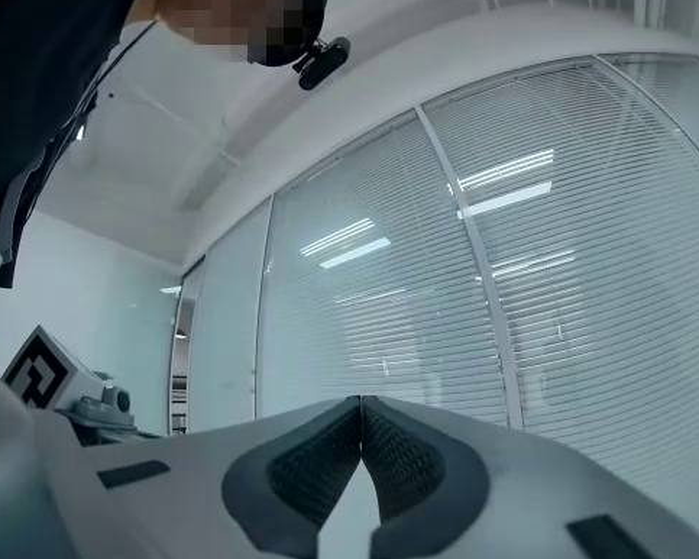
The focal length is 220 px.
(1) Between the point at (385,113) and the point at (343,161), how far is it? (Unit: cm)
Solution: 37.1 cm
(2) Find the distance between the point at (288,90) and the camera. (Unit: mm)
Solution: 1653 mm
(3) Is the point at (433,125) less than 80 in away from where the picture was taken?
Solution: Yes
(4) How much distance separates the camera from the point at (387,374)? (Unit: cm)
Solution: 63.8 cm
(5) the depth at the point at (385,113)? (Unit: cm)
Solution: 105.4 cm
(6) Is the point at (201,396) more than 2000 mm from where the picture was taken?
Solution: No
